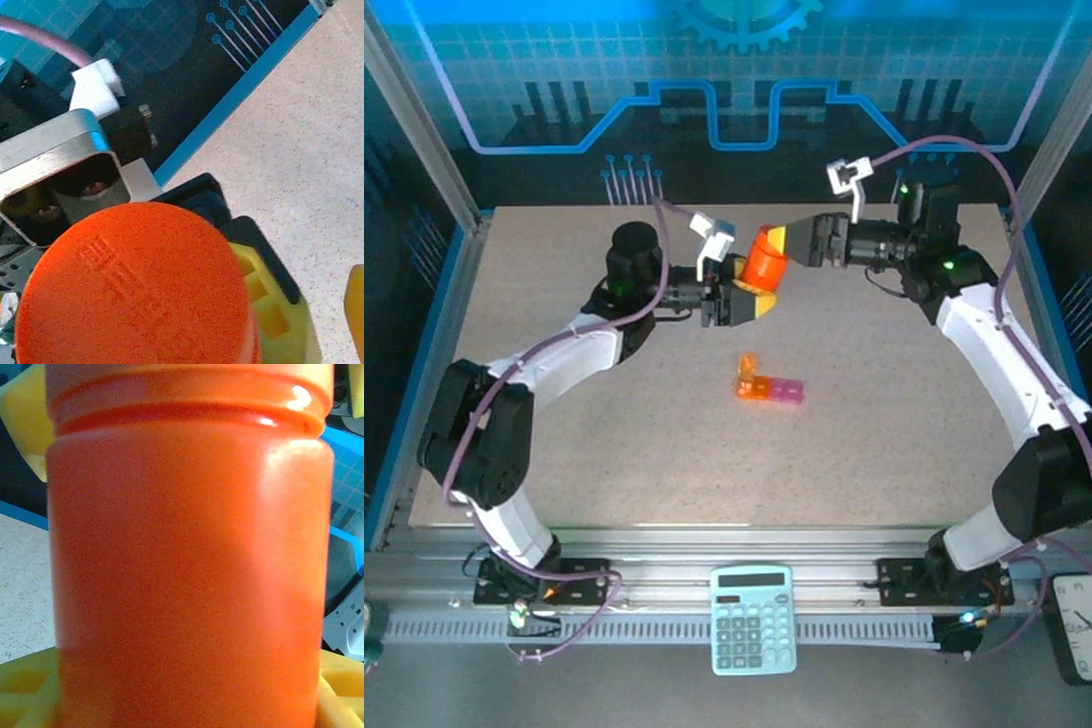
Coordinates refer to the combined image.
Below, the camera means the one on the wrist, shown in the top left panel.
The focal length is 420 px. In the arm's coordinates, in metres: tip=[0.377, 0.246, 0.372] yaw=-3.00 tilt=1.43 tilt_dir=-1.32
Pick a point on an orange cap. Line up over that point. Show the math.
Orange cap: pixel (135, 293)
Spot straight below the gripper: (170, 286)
Gap right in the picture: about 0.000 m
Gap up in the picture: about -0.006 m
Picture right, in the arm's axes = (cos(yaw), sin(yaw)) = (cos(-3.00), sin(-3.00)) = (-0.990, -0.141)
Picture up, in the arm's axes = (-sin(yaw), cos(yaw)) = (0.141, -0.990)
Move = gap right * picture right + gap up * picture up = 0.000 * (-0.990, -0.141) + (-0.006) * (0.141, -0.990) = (-0.001, 0.006) m
Target = tip + move = (0.377, 0.246) + (-0.001, 0.006) = (0.376, 0.252) m
Length of the move = sqrt((-0.001)^2 + 0.006^2) = 0.006 m
Lined up before moving (within 0.02 m)? 0.006 < 0.02, so yes
